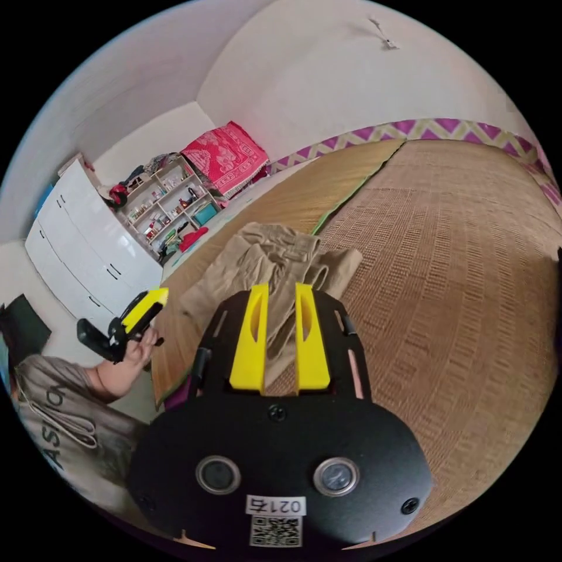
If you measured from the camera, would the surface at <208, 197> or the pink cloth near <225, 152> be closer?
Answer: The pink cloth near <225, 152>.
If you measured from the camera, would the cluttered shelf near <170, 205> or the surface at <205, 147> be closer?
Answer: The surface at <205, 147>.
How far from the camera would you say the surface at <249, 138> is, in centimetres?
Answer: Around 292.4 cm.
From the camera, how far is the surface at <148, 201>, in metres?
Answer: Around 3.015 m.
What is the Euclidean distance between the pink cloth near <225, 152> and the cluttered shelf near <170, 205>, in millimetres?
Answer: Around 1842 mm.
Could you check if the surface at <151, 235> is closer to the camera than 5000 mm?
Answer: Yes.
